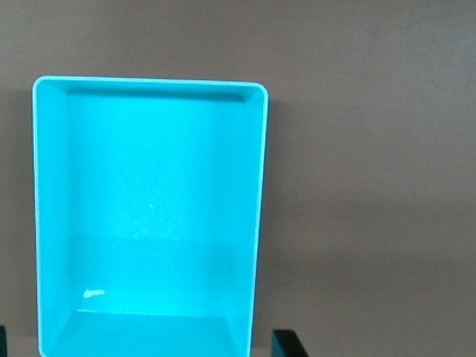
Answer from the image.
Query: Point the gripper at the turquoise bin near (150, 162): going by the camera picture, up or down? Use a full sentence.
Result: In the wrist camera image, pointing straight at the turquoise bin requires the gripper to move up.
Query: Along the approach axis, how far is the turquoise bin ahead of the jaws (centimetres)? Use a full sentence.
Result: The remaining forward travel before the fingers are even with the turquoise bin is 41.3cm.
